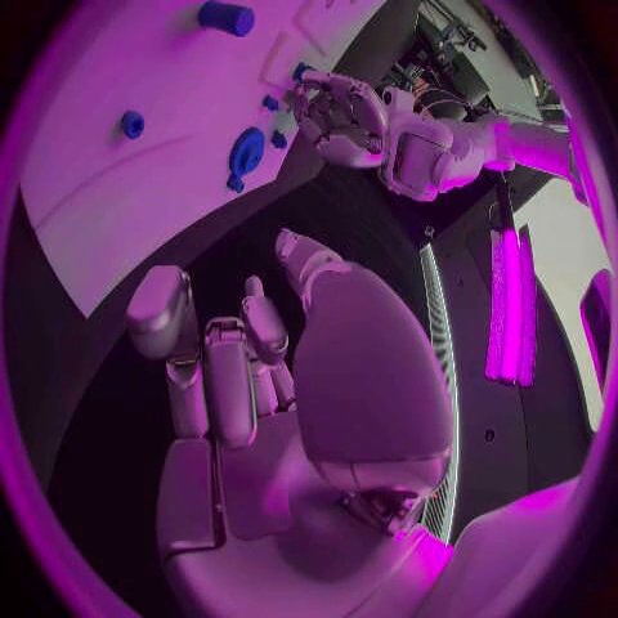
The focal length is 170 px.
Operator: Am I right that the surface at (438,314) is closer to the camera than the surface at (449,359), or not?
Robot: No
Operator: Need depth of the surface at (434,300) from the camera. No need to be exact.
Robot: About 176 centimeters
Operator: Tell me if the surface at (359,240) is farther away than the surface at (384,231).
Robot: No
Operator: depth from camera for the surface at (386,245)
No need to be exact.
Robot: About 169 centimeters
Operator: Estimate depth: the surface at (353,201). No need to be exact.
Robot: About 161 centimeters
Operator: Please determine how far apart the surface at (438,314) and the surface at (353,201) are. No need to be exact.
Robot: About 138 centimeters
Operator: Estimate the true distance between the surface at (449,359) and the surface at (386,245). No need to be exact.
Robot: About 113 centimeters
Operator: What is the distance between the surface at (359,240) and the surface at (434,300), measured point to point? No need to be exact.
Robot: About 121 centimeters
